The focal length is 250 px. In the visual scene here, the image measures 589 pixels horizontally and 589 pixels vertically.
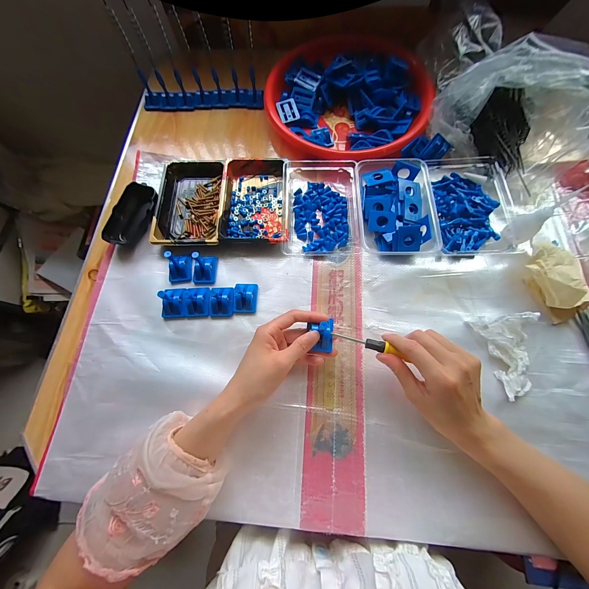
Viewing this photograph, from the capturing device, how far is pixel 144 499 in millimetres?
233

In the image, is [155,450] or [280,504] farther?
[280,504]

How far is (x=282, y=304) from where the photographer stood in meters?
0.368

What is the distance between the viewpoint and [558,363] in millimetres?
333

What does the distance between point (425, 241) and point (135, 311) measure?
0.450 m

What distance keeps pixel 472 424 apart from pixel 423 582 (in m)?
0.151

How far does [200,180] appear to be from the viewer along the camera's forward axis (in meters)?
0.448

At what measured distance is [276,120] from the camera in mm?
445

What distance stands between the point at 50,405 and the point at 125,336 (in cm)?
12.6

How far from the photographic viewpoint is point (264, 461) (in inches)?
12.06

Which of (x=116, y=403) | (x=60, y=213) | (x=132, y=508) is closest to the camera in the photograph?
(x=132, y=508)

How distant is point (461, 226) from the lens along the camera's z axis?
39.1cm

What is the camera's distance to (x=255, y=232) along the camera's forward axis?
0.407 metres

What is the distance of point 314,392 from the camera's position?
0.330m

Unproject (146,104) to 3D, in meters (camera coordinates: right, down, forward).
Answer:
(-0.302, -0.389, 0.508)

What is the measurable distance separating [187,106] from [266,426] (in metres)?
0.611

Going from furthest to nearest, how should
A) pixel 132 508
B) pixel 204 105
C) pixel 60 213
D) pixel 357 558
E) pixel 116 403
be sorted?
pixel 60 213 → pixel 204 105 → pixel 116 403 → pixel 357 558 → pixel 132 508

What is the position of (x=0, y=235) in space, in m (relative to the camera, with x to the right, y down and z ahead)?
(-0.993, -0.201, 0.837)

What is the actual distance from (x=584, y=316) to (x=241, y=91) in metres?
0.685

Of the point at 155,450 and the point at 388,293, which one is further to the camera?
the point at 388,293

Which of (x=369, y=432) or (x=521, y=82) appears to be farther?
(x=521, y=82)

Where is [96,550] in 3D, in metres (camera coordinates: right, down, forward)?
(-0.184, 0.238, 0.231)

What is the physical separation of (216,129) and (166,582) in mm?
1177
